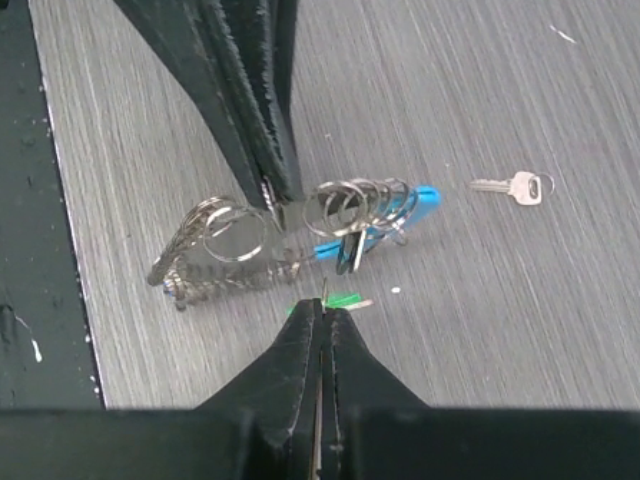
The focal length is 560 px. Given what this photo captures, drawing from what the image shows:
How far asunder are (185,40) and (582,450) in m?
0.130

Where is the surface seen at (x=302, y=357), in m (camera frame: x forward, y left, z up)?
(0.103, 0.003, -0.022)

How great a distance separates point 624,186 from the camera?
1.308 ft

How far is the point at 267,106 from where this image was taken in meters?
0.149

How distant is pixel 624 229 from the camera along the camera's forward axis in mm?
391

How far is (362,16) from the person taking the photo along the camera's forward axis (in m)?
0.406

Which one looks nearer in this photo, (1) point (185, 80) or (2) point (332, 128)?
(1) point (185, 80)

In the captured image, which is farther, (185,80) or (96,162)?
(96,162)

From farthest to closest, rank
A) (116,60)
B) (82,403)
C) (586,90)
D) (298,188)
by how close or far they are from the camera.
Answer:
(586,90) → (116,60) → (82,403) → (298,188)

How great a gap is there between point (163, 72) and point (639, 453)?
15.30 inches

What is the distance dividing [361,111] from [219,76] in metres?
0.255

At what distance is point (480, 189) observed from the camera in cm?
38.5

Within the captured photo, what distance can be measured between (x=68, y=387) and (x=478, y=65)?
0.349 meters

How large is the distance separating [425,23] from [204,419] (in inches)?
16.58

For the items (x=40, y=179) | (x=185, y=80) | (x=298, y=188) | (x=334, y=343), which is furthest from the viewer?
(x=40, y=179)

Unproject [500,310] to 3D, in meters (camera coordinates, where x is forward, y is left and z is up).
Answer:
(0.368, -0.119, -0.046)

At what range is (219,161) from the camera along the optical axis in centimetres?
36.9

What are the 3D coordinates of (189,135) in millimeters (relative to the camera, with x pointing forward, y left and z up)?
(371, 85, 69)

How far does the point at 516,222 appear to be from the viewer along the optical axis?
0.383 m

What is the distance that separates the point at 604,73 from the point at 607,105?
0.026 metres

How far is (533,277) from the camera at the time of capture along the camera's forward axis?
37.5 centimetres

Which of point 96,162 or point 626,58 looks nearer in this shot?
point 96,162

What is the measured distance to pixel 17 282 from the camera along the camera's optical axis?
1.110 ft
